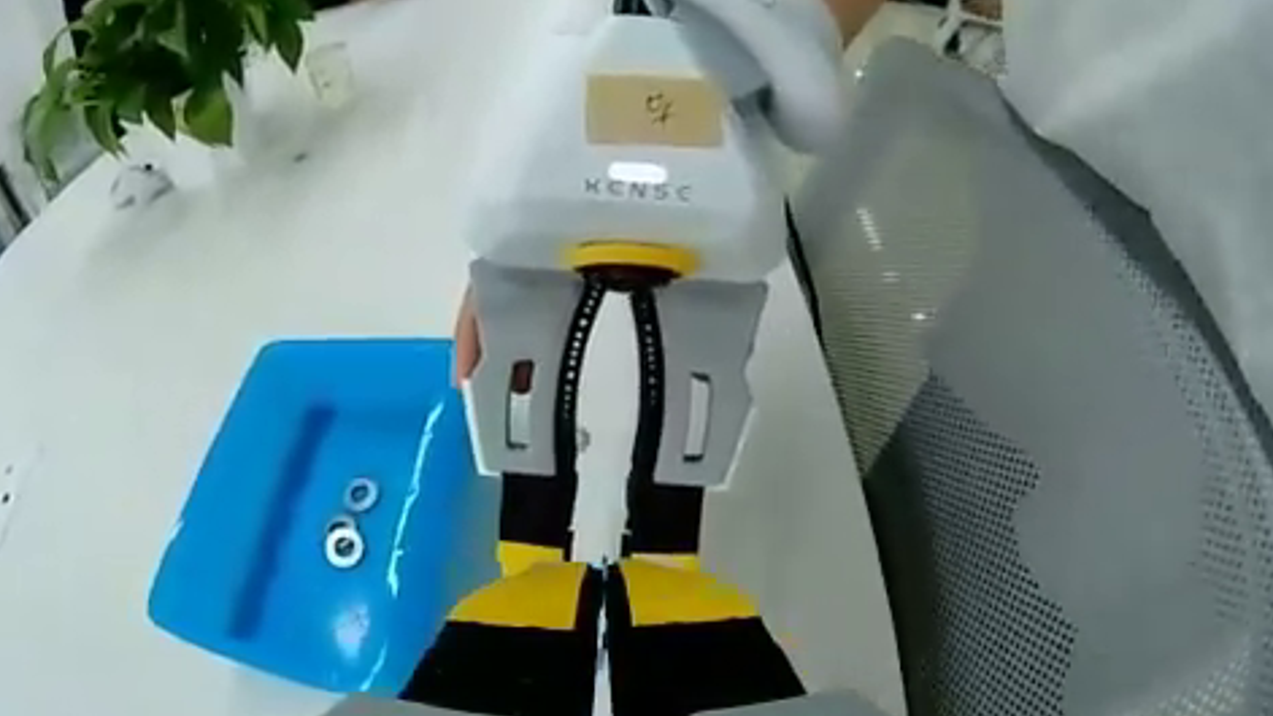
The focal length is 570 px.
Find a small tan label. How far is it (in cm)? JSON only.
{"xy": [631, 106], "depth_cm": 10.3}
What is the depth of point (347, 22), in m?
1.214
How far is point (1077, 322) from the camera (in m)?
0.200
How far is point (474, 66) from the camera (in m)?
0.750
